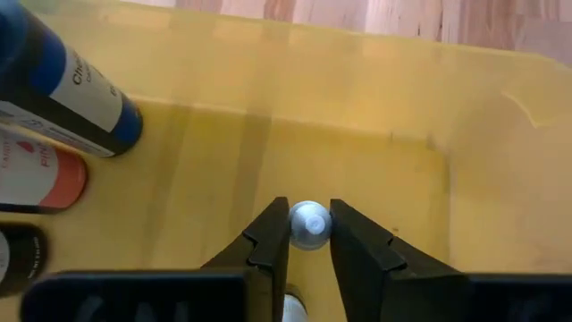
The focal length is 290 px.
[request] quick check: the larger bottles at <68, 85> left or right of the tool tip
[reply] left
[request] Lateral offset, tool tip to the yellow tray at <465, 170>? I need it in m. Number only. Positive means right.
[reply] +0.085
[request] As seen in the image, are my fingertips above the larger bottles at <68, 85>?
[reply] no
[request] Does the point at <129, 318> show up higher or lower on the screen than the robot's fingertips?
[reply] lower
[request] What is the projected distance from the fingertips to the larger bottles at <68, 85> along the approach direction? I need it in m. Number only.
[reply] 0.006
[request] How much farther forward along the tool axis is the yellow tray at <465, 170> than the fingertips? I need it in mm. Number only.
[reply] 47
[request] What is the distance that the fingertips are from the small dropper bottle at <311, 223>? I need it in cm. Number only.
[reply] 1.9
